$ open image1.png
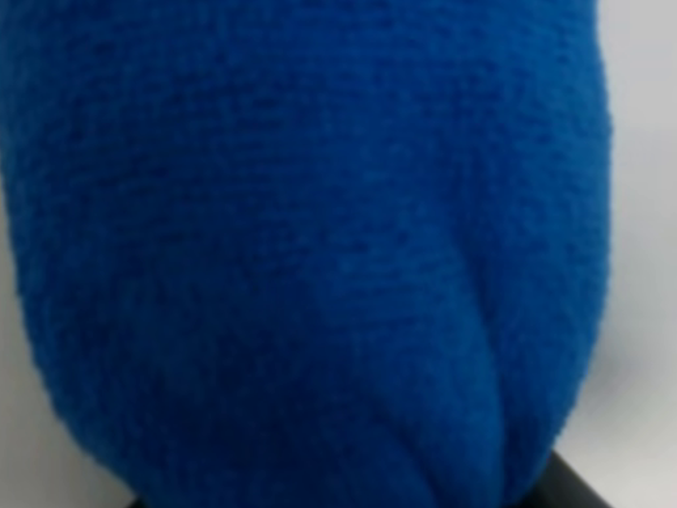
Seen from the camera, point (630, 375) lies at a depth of 0.136 meters.
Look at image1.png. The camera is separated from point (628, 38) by 0.128 meters.
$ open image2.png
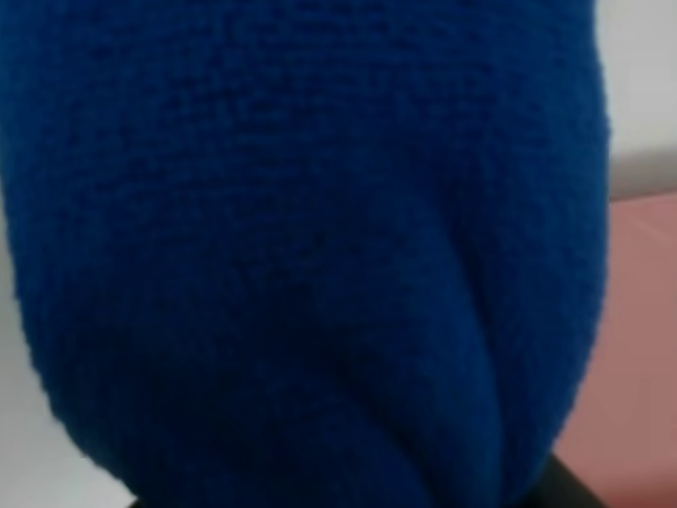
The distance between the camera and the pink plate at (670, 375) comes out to 0.302 meters.
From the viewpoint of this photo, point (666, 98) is 0.286 meters away.
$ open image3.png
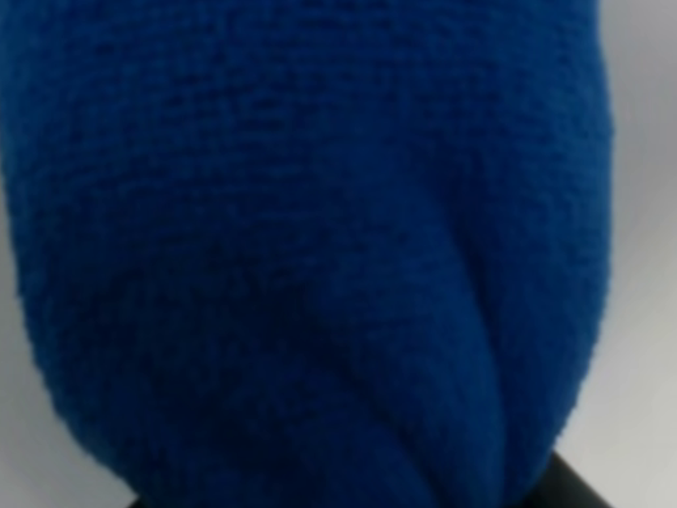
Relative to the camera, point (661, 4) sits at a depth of 0.150 meters.
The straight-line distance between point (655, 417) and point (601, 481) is 0.017 meters.
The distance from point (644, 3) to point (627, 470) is 0.092 meters.
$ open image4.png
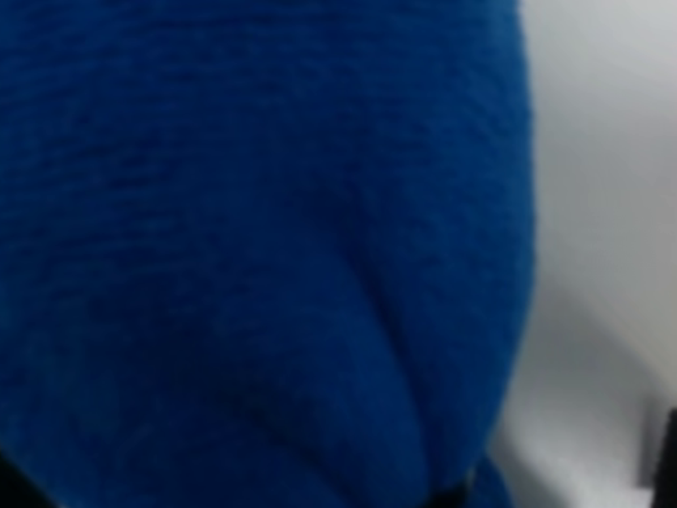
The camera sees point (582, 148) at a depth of 0.121 meters.
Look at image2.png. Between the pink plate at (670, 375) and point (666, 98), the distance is 0.103 meters.
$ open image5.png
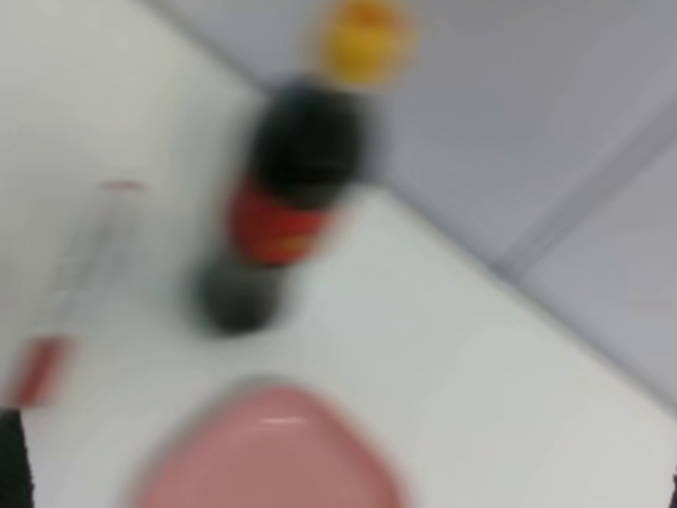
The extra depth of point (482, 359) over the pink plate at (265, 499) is 0.084 meters.
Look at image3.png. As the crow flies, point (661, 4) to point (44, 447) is 0.146 meters.
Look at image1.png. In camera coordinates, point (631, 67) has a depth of 0.129 meters.
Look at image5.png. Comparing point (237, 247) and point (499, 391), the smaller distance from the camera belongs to point (237, 247).
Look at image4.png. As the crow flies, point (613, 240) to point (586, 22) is 0.033 meters.
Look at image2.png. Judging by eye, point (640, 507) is 0.313 meters from the camera.
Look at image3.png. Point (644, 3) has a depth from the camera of 0.150 meters.
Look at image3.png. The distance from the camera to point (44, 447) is 0.156 meters.
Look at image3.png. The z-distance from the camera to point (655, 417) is 0.161 meters.
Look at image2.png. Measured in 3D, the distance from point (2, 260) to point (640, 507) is 0.259 meters.
